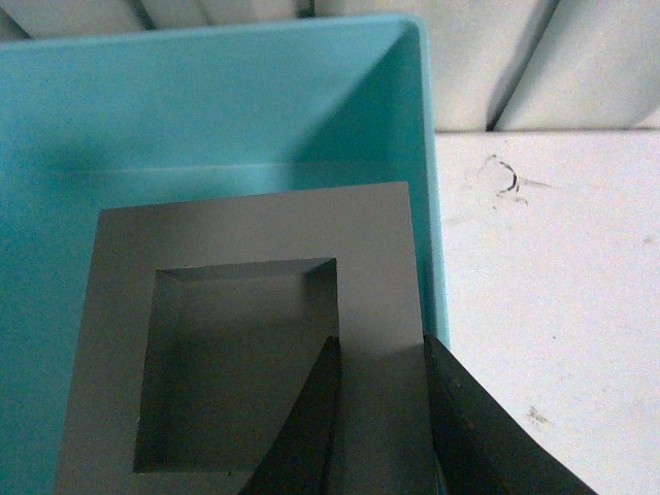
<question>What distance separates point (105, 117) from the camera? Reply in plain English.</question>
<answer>The camera is separated from point (105, 117) by 9.6 in.</answer>
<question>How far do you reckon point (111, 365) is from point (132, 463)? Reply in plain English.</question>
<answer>The segment joining point (111, 365) and point (132, 463) has a length of 1.0 in.</answer>
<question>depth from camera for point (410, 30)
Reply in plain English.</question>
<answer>The range from the camera to point (410, 30) is 7.3 in.</answer>
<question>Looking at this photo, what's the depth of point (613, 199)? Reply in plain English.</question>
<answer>The z-distance from the camera to point (613, 199) is 10.1 in.</answer>
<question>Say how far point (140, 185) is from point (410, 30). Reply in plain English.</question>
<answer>The Euclidean distance from point (140, 185) to point (410, 30) measures 8.2 in.</answer>
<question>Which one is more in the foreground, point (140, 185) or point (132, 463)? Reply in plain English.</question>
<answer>Weighing point (140, 185) against point (132, 463) for camera distance, the nearer is point (132, 463).</answer>
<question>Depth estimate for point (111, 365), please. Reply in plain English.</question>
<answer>The scene depth at point (111, 365) is 4.1 in.</answer>
